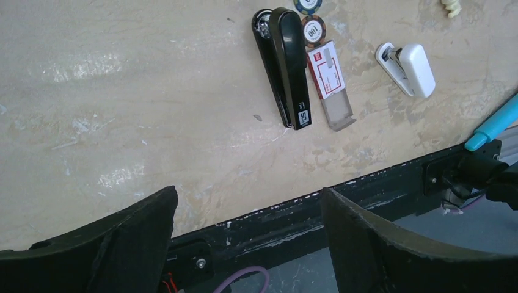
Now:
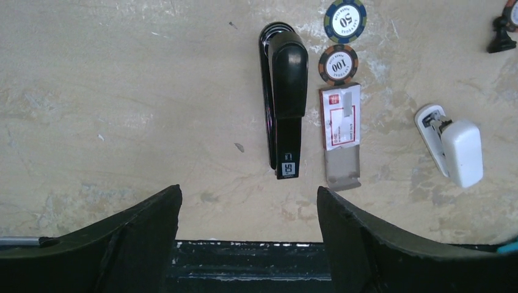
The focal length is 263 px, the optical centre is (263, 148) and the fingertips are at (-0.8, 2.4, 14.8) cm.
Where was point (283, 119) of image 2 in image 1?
[291, 74]
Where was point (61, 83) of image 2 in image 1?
[103, 103]
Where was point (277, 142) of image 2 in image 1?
[291, 96]
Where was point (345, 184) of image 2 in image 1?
[344, 123]
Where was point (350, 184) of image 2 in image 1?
[347, 122]
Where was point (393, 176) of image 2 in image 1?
[375, 108]
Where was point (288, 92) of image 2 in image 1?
[291, 51]
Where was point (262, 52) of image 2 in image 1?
[257, 34]
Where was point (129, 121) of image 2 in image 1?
[165, 120]
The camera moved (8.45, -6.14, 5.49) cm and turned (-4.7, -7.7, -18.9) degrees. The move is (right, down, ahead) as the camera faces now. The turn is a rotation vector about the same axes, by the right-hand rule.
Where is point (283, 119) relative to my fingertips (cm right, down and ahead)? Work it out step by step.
Match in image 1: (291, 74)
Lens distortion: small
With the camera's turn undone = (291, 74) rotated by (4.7, 7.7, 18.9) degrees = (356, 68)
Parallax in x = 356 - 283 = 73 px
Pixels from centre = 356 - 263 = 93 px
Depth = (focal length · move right - pixels from centre · move ahead) / parallax = (263 · 8.45 - 93 · 5.49) / 73 = (2222.35 - 510.57) / 73 = 1711.78 / 73 = 23.4 cm
Right of the camera = (x - centre x) · depth / focal length = (283 - 263) · 23.4 / 263 = 1.8 cm
Down from the camera = (y - centre y) · depth / focal length = (119 - 148) · 23.4 / 263 = -2.6 cm
Offset = (right, down, depth) - fingertips = (1.8, -2.6, 23.4) - (-0.8, 2.4, 14.8) = (2.6, -5.0, 8.6) cm
If I closed now, would that point be between the fingertips? no
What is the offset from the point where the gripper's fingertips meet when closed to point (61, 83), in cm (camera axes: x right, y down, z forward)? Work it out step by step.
Match in image 1: (103, 103)
Lens distortion: small
With the camera's turn undone = (103, 103) rotated by (4.7, 7.7, 18.9) degrees = (169, 42)
Parallax in x = 169 - 61 = 108 px
Pixels from centre = 169 - 263 = -94 px
Depth = (focal length · move right - pixels from centre · move ahead) / parallax = (263 · 8.45 - (-94) · 5.49) / 108 = (2222.35 - (-516.06)) / 108 = 2738.41 / 108 = 25.4 cm
Right of the camera ≈ -19.8 cm
Down from the camera ≈ -6.4 cm
Offset = (right, down, depth) - fingertips = (-19.8, -6.4, 25.4) - (-0.8, 2.4, 14.8) = (-19.0, -8.8, 10.6) cm
If I closed now, would that point be between the fingertips? no
